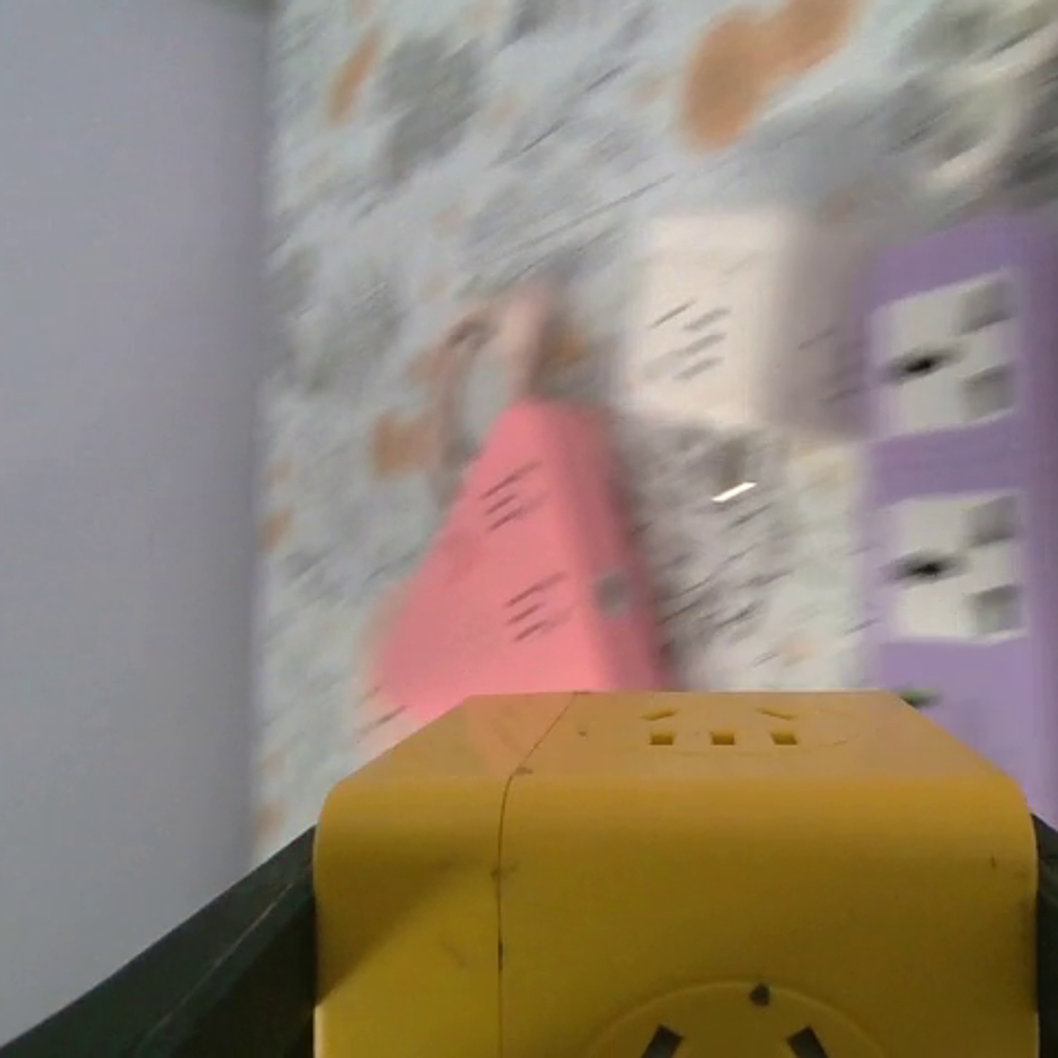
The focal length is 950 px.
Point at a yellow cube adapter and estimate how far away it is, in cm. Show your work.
Position in the image: (640, 876)
Edges: (316, 875), (1037, 875)
Size in pixels = 1037 − 316 = 721 px
True size ≈ 5.9 cm
Depth = focal length × true size / size in pixels = 950 × 5.9 / 721 = 7.8 cm
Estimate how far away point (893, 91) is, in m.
0.272
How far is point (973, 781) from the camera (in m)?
0.080
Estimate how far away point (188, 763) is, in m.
0.710
